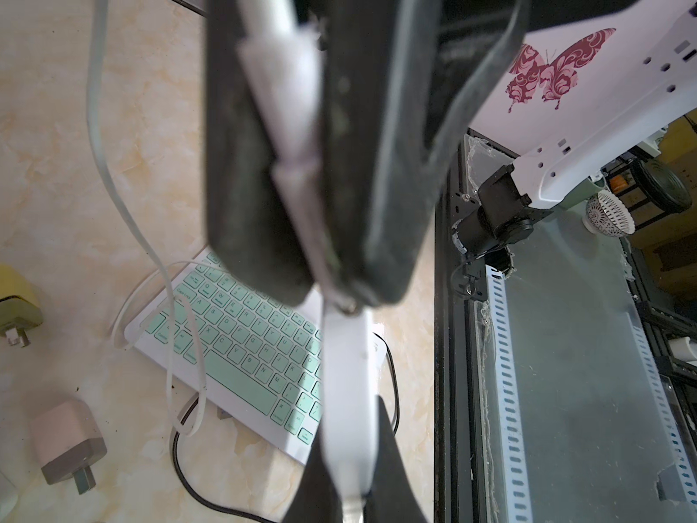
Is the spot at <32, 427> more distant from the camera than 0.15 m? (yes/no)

Yes

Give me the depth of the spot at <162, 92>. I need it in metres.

Roughly 0.410 m from the viewpoint.

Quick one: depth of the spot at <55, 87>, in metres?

Close to 0.355 m.

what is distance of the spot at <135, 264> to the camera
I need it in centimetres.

Roughly 31.3 cm from the viewpoint.

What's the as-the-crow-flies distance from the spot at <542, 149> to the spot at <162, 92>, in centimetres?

~51.0 cm

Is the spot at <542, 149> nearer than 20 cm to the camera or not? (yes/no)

No

